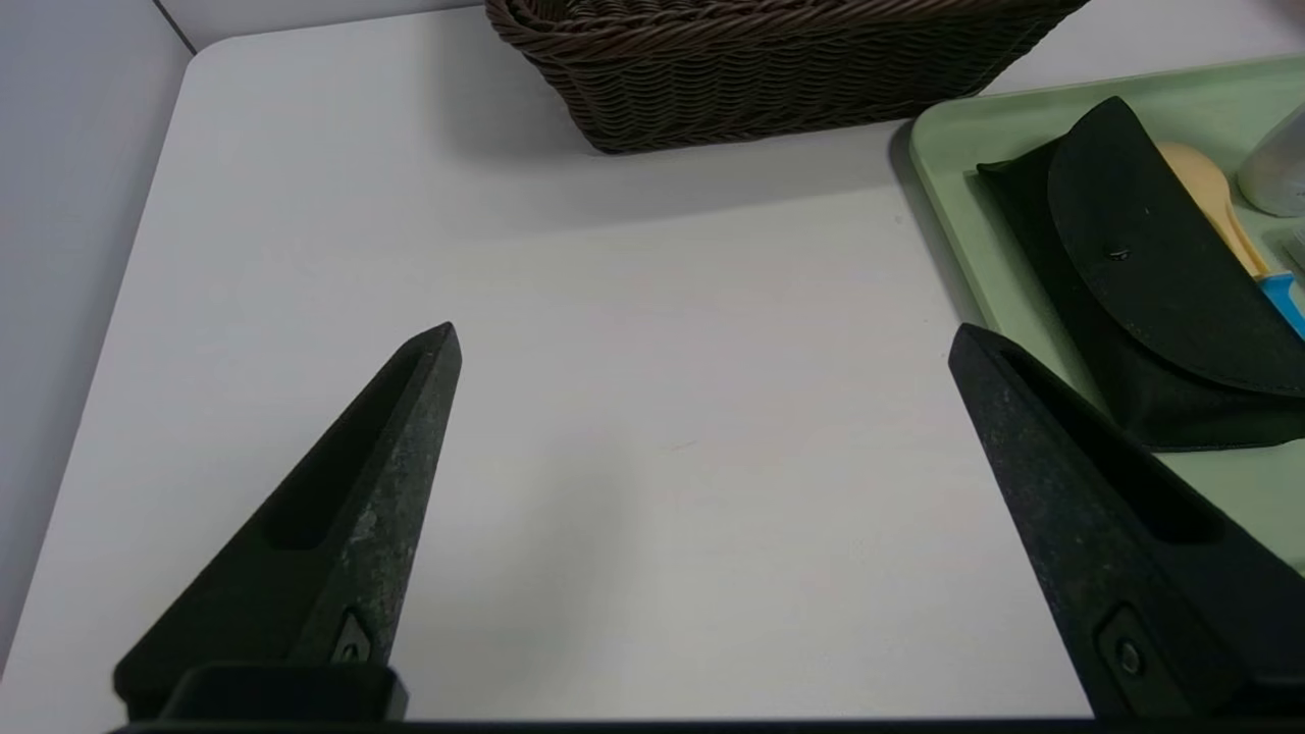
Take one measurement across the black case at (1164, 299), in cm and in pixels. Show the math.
Actual size ~ 15.8 cm
Edge pixels: (1069, 129), (1246, 446)
Size in pixels = sqrt((1246 - 1069)**2 + (446 - 129)**2) = 363 px
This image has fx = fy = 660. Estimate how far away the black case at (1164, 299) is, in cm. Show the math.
Depth = focal length * actual size / size in pixels = 660 * 15.8 / 363 = 28.7 cm
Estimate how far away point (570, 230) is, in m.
0.349
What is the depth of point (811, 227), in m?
0.341
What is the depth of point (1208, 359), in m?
0.256
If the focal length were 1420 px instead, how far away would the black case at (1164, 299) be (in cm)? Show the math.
Depth = focal length * actual size / size in pixels = 1420 * 15.8 / 363 = 61.8 cm
